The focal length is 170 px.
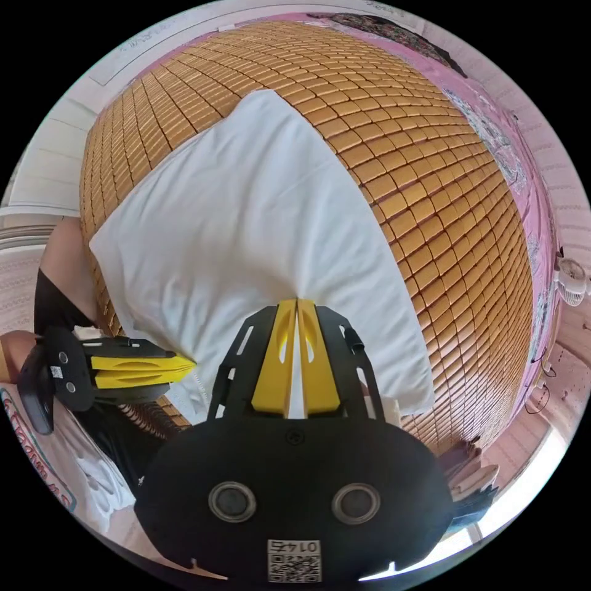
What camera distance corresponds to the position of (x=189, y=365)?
0.522 feet

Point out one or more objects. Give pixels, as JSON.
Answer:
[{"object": "small fan", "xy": [570, 289]}, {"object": "white long sleeve shirt", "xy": [246, 209]}, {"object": "bamboo mat", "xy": [431, 153]}]

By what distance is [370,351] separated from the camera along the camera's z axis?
161 millimetres
